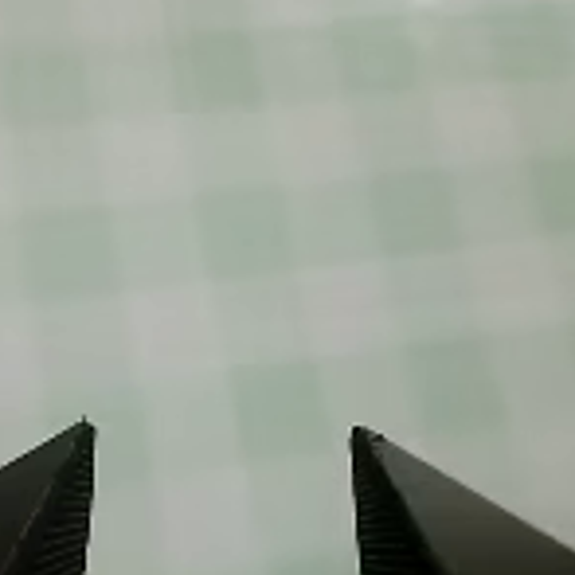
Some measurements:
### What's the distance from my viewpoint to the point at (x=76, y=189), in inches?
Close to 16.0 in.

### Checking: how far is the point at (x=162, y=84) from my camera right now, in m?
It's 0.427 m away.

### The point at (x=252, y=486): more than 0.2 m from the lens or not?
Yes

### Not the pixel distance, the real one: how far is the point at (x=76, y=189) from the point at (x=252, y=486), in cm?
The distance is about 14.9 cm.

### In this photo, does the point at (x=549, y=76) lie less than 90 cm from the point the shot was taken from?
Yes

